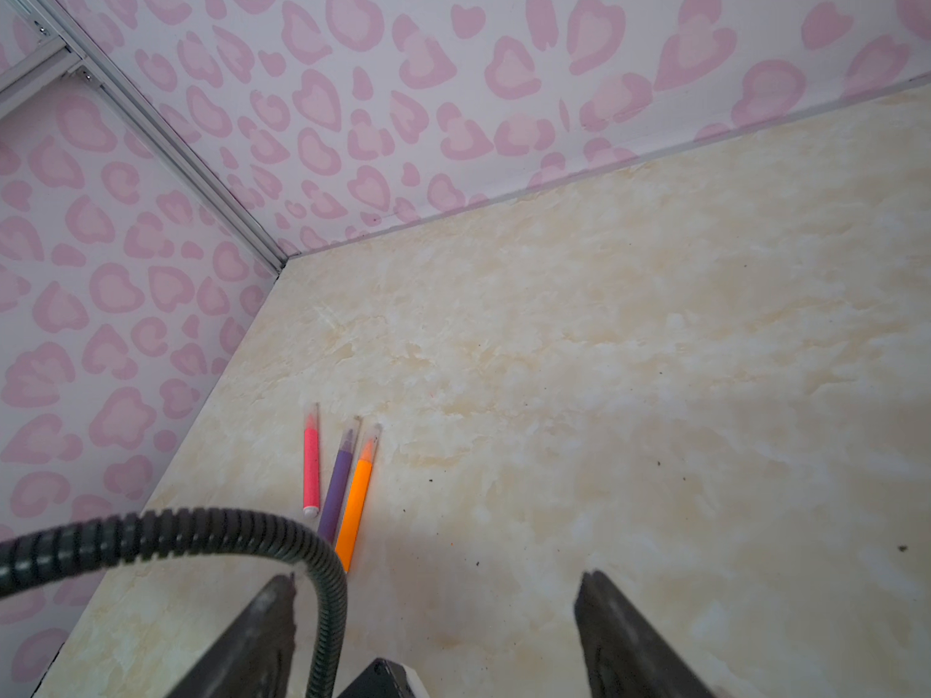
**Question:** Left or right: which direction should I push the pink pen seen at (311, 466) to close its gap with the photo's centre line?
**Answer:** Right.

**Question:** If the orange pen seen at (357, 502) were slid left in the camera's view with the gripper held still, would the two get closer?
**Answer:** No.

